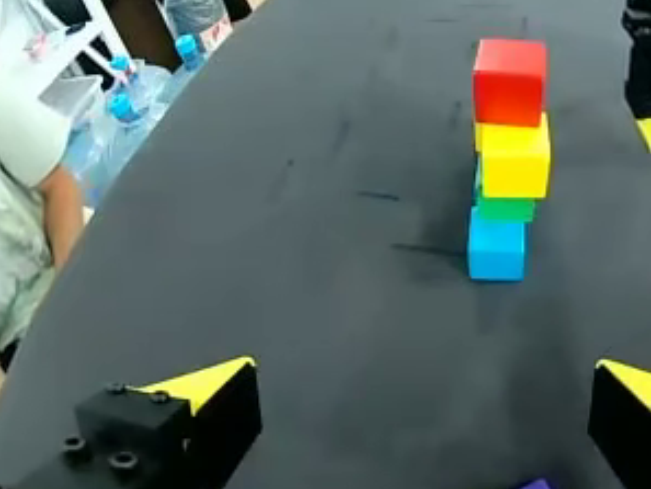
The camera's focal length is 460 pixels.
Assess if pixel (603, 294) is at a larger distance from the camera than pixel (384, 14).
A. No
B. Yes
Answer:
A
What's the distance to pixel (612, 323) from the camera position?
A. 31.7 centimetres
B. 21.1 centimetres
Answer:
B
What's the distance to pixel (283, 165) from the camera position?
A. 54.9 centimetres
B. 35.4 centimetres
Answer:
B
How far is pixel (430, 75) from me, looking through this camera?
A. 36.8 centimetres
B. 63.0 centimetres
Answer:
A
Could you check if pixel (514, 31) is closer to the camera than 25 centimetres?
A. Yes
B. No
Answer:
B
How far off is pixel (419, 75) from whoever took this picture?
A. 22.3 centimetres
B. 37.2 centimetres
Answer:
B
